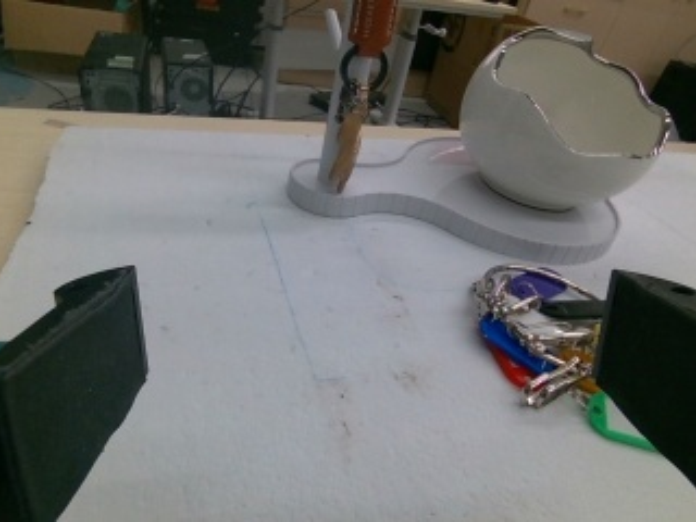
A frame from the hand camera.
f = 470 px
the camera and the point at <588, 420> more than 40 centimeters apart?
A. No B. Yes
A
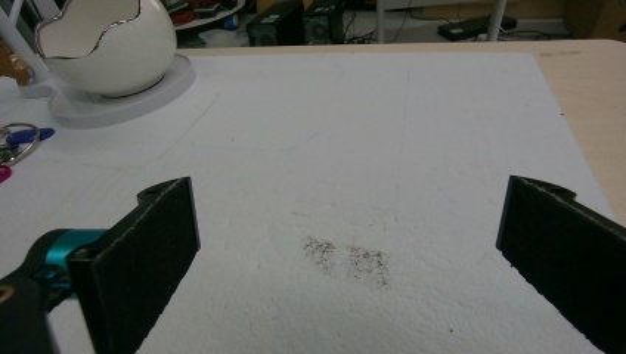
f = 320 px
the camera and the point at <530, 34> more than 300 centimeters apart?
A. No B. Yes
A
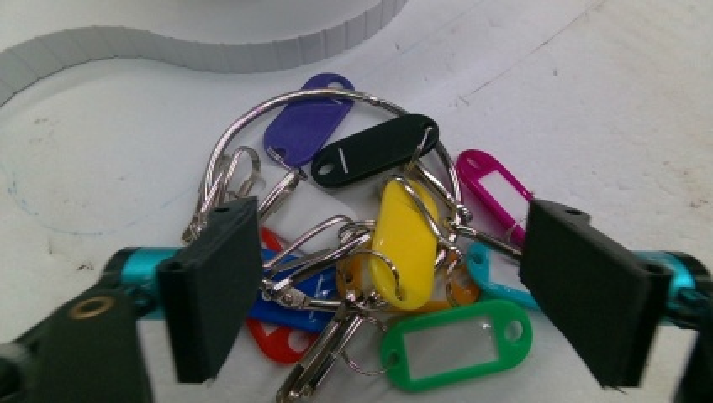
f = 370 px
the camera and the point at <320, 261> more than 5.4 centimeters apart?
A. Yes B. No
A
